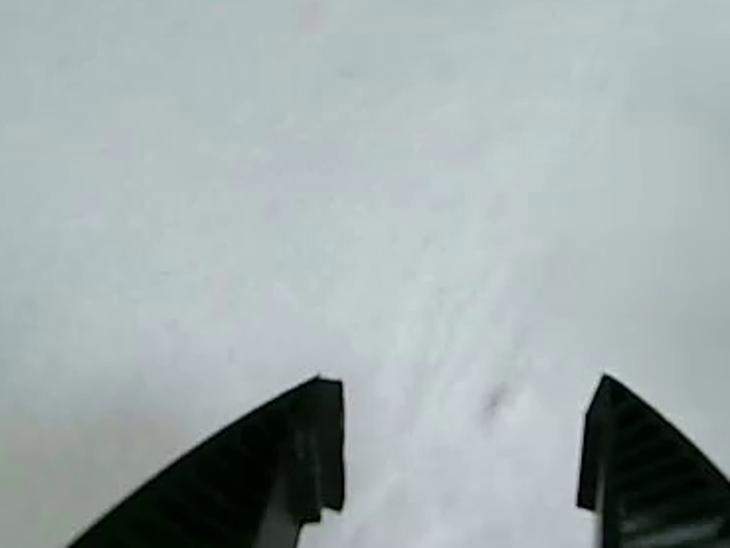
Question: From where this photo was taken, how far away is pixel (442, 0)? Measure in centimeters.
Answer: It's roughly 33.1 centimeters from the lens.

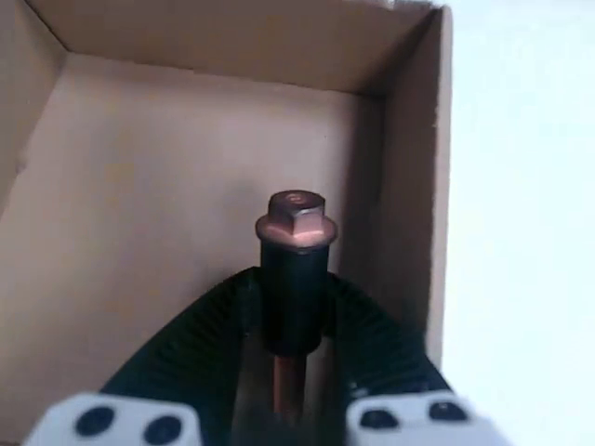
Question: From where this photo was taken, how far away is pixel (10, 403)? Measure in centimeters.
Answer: It's roughly 16.0 centimeters from the lens.

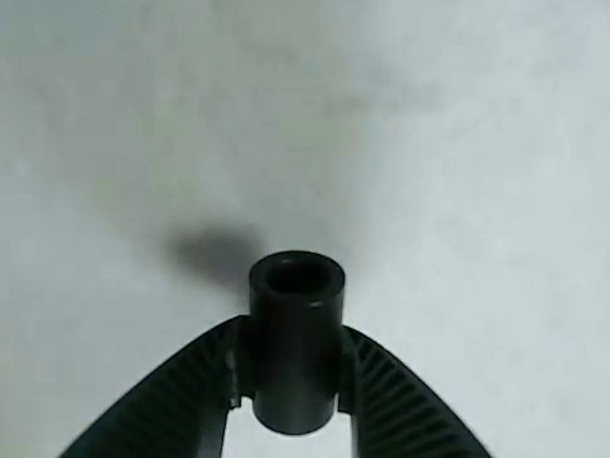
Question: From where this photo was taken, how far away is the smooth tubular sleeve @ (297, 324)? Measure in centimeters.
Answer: It's roughly 11.4 centimeters from the lens.

